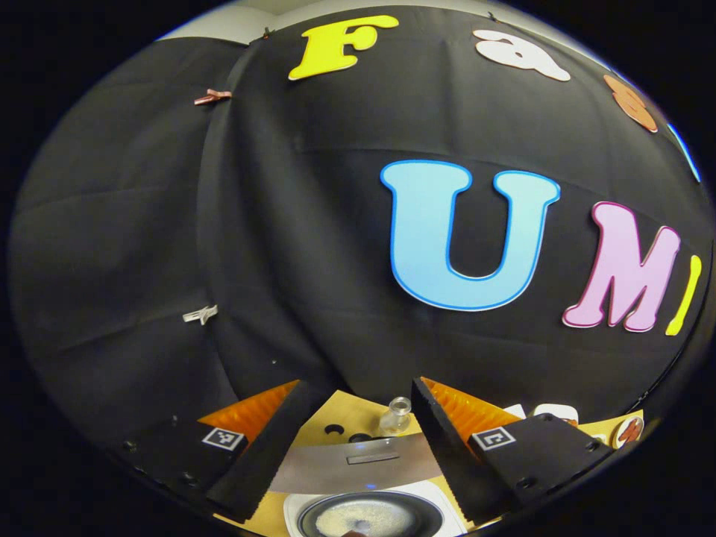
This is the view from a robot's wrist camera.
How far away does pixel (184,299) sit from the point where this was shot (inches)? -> 20.6 inches
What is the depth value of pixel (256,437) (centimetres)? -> 6.9 centimetres
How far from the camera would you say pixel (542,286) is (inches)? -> 13.3 inches
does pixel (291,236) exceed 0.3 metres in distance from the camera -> yes
